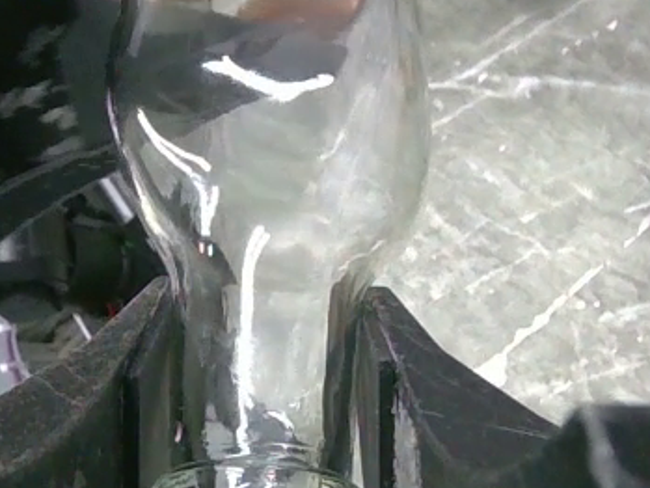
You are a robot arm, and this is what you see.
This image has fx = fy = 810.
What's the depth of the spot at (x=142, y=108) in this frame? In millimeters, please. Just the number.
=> 128
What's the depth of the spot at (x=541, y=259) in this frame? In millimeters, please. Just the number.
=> 480
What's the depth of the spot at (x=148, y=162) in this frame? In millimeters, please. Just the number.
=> 127
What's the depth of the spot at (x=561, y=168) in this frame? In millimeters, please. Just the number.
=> 482
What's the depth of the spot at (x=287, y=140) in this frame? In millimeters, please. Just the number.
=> 126
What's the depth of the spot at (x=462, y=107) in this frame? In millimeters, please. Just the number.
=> 514
